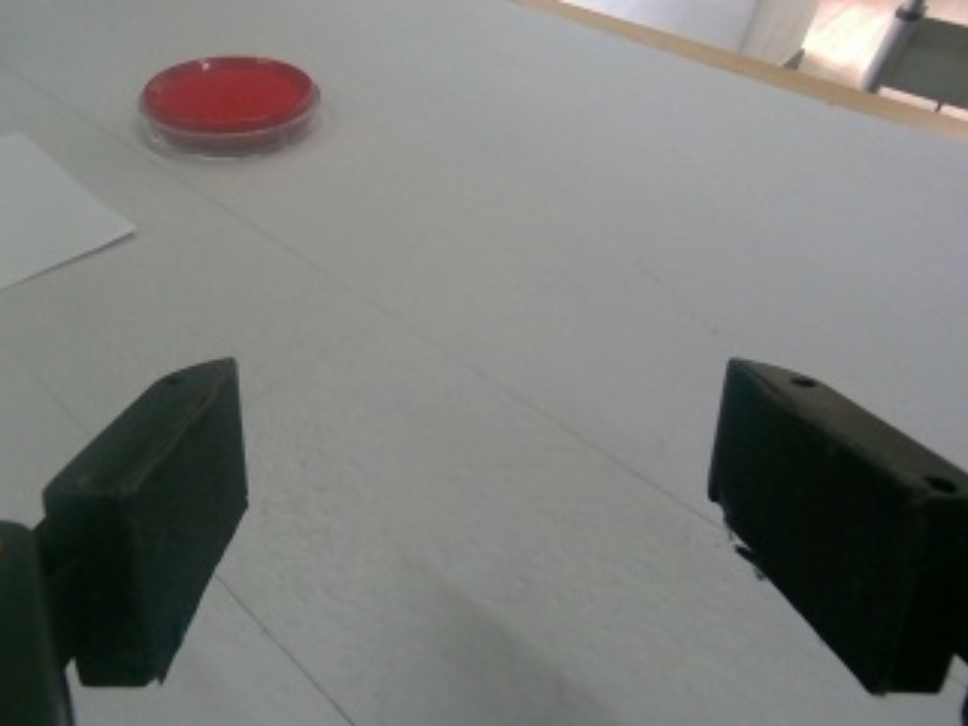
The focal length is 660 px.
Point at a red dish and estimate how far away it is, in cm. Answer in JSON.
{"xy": [231, 104], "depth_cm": 29.1}
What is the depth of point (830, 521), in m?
0.075
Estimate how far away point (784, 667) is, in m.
0.138
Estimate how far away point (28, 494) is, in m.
0.159
